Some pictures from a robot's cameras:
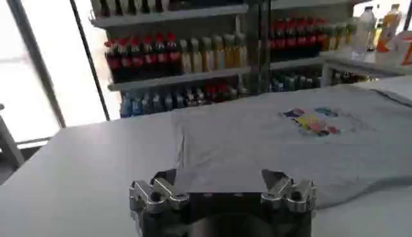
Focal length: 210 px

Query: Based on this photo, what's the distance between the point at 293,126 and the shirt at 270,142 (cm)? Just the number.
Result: 9
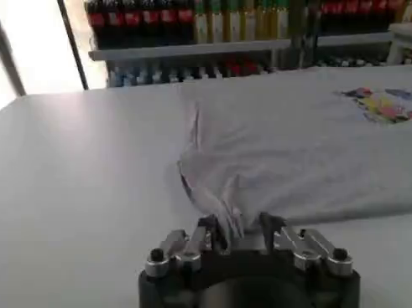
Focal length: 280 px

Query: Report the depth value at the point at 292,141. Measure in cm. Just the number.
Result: 34
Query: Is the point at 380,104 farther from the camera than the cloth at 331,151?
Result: yes
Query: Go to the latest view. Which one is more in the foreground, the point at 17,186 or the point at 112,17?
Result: point at 17,186
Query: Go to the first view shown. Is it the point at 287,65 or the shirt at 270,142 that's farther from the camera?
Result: point at 287,65
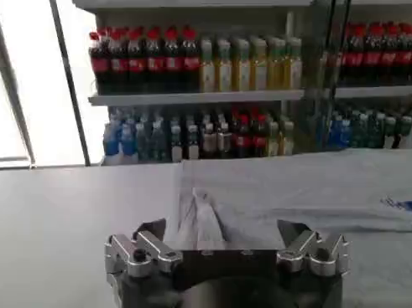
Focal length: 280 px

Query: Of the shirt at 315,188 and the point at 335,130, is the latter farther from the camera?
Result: yes
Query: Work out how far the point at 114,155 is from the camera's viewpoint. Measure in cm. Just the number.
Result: 123
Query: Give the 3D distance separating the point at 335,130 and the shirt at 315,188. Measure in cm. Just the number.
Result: 101
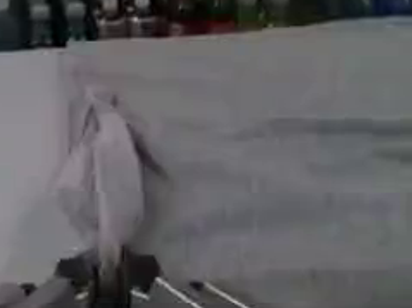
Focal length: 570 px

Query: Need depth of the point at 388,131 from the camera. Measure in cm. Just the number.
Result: 33
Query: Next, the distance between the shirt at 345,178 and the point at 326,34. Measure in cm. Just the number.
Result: 18
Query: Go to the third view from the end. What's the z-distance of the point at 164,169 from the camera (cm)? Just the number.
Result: 31
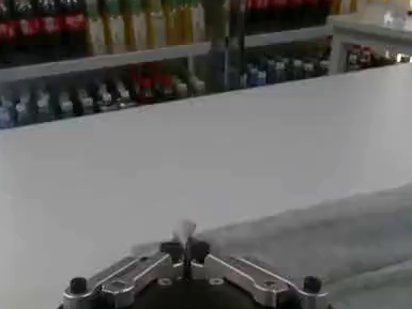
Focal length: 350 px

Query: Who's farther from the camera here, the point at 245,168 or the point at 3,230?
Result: point at 245,168
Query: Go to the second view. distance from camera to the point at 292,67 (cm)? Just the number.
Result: 129
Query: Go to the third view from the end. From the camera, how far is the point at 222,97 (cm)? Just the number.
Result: 114
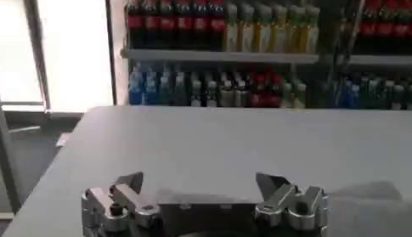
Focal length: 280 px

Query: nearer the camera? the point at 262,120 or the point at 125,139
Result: point at 125,139
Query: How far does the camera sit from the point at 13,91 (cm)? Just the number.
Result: 191
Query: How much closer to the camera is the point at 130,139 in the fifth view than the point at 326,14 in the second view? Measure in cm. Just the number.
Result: 80
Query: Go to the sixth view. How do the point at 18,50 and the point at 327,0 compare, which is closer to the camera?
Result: point at 327,0
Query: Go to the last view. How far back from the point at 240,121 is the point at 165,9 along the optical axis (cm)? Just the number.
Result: 65
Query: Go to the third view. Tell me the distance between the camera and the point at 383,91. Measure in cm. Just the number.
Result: 119
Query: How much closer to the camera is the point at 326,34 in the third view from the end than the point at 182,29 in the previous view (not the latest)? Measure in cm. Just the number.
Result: 83
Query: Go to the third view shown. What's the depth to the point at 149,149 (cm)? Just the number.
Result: 122
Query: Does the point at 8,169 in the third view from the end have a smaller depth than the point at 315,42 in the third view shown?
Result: yes
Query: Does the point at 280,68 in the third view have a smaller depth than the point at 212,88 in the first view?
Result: yes
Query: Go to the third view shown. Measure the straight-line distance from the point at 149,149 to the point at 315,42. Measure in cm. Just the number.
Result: 80
